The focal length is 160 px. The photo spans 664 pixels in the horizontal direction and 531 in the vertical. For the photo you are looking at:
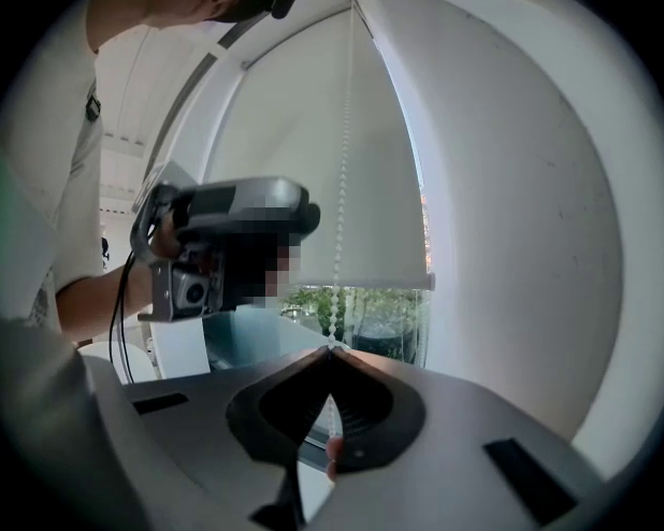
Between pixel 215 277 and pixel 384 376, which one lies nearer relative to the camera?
pixel 384 376

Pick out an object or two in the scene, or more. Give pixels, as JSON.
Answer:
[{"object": "roller blind", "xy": [313, 161]}]

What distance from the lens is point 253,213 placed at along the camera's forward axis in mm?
88

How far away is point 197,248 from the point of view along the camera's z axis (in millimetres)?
113

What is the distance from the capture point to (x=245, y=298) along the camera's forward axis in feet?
0.446

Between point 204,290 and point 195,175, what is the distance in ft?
2.336

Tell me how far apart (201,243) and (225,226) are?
0.143 feet

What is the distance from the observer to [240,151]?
421 millimetres

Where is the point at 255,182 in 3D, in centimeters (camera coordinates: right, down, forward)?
(-4.6, -5.0, 8.6)

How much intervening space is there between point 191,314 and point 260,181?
5.11 inches

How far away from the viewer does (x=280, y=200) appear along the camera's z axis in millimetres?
91

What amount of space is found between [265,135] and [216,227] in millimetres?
462

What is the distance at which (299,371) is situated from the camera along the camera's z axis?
74mm

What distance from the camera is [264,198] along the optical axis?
0.088 m

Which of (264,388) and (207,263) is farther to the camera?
(207,263)

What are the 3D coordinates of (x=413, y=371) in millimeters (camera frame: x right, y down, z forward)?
(41, 54, 68)

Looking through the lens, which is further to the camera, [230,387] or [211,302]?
[211,302]

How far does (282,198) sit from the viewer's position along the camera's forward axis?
0.297ft
